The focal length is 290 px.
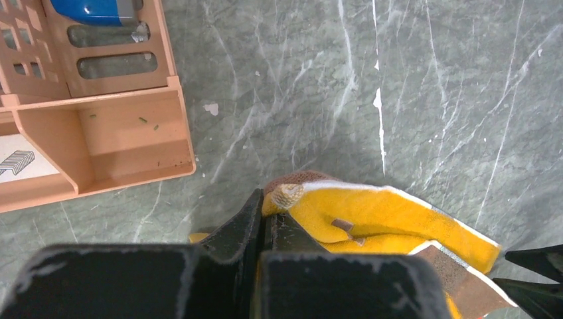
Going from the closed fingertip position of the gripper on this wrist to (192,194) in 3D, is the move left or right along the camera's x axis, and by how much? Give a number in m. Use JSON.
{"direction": "left", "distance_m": 0.076}

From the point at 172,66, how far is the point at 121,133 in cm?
10.7

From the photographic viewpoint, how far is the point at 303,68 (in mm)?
282

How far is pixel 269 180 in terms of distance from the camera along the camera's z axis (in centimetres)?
29.1

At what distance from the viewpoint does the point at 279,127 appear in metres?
0.285

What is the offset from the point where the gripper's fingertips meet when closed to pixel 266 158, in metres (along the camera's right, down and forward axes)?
(-0.008, -0.020, 0.136)

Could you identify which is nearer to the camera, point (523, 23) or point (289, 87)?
point (289, 87)

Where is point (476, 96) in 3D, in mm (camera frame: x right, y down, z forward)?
(247, -82, 358)

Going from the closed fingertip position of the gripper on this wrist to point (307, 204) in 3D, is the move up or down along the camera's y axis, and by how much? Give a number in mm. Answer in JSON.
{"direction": "down", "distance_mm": 22}

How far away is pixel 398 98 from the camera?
1.057 feet

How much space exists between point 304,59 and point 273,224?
222 millimetres

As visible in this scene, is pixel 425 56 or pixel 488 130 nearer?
pixel 425 56

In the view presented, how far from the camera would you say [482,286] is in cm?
38.1

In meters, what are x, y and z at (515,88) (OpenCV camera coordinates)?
(0.313, -0.097, 0.377)

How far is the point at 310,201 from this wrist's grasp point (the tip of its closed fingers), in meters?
0.120

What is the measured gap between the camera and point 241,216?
10.3 centimetres

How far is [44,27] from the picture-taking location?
20.2 centimetres

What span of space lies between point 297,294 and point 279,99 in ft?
0.852

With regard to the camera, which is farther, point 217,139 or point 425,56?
point 425,56

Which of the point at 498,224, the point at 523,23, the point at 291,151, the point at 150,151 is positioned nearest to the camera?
the point at 150,151

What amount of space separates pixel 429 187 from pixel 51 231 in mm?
398

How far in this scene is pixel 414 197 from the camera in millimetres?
342

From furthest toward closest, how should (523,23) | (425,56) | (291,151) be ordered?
(523,23)
(425,56)
(291,151)

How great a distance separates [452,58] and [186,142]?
317 mm

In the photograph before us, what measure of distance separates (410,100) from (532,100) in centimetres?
20.9

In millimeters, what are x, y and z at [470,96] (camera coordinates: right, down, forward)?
(238, -81, 355)

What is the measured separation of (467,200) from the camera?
0.384m
